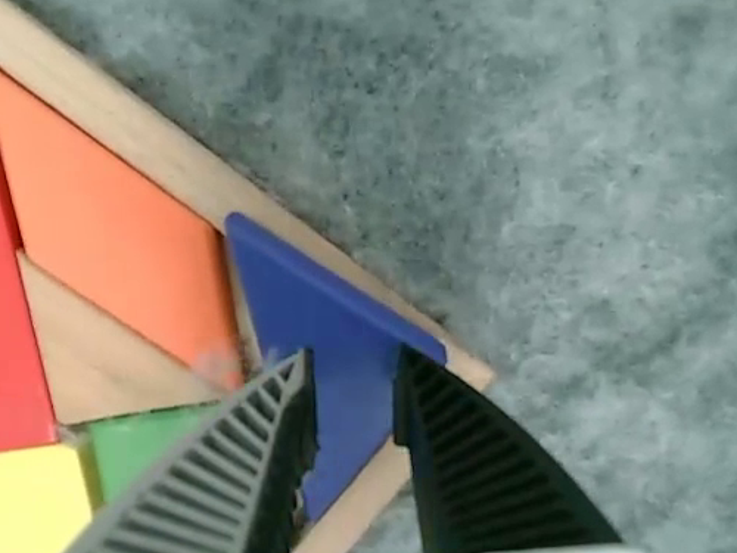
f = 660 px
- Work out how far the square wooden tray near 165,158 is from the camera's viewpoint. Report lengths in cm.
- about 12.7 centimeters
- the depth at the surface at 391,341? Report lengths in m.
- about 0.129 meters
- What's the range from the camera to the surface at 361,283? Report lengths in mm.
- about 132 millimeters
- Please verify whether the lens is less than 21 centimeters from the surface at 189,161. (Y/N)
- Y
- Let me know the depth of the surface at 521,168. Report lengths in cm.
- about 12.9 centimeters
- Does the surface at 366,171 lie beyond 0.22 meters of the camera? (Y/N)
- N
